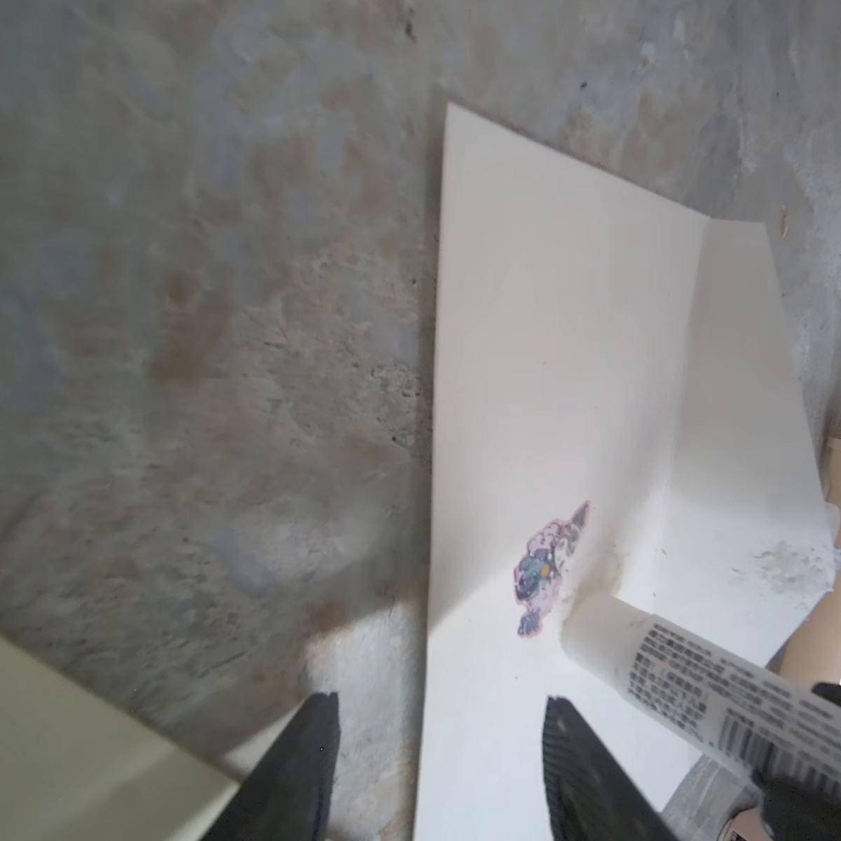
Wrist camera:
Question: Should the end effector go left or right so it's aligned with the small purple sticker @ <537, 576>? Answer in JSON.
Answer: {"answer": "right"}

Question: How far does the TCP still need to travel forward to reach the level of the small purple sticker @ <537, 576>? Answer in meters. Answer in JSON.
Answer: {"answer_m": 0.047}

